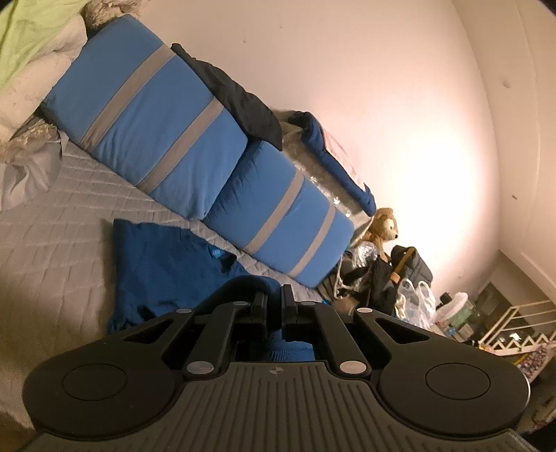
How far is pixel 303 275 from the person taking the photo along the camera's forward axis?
96.3cm

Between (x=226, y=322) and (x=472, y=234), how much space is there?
10.097 feet

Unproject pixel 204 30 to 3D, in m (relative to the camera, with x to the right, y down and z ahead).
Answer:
(-0.260, -0.734, 0.697)

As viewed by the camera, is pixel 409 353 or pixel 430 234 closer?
pixel 409 353

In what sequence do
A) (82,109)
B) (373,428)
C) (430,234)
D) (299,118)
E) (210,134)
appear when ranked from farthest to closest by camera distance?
(430,234) > (299,118) > (210,134) > (82,109) > (373,428)

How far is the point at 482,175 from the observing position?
1.790 metres

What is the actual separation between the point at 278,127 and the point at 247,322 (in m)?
0.815

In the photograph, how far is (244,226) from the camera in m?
0.775

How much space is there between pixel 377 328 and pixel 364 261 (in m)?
1.070

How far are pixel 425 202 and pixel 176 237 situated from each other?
165.3cm

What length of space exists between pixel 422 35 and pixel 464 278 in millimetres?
3102

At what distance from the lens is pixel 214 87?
0.603m

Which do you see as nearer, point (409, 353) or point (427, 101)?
point (409, 353)

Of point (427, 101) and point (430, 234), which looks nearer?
point (427, 101)

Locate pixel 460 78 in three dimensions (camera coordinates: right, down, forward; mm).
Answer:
(1254, -1049, 1176)

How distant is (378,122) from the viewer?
1138mm

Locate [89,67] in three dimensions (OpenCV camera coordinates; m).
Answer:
(-0.399, -0.353, 0.355)

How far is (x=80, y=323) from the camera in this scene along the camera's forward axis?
0.747 ft

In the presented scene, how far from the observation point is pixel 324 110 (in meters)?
1.028

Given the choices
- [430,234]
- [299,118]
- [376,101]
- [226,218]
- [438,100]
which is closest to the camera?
[226,218]

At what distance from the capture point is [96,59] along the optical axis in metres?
0.361

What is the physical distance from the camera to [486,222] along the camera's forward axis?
90.39 inches

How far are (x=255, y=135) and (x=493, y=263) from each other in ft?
15.463
